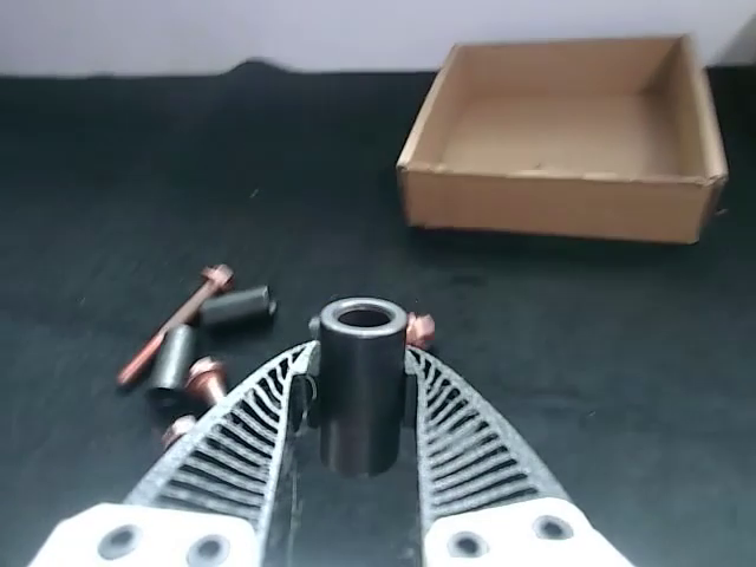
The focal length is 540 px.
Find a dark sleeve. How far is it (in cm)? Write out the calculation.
Location: (360, 384)
Edges: (357, 476), (359, 297)
Apparent size = sqrt((359 - 357)^2 + (476 - 297)^2) = 179 px
Real size ≈ 4.1 cm
Distance = focal length * real size / apparent size = 540 * 4.1 / 179 = 12.4 cm
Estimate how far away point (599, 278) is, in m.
0.264
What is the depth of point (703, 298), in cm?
24.3
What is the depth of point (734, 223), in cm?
27.0
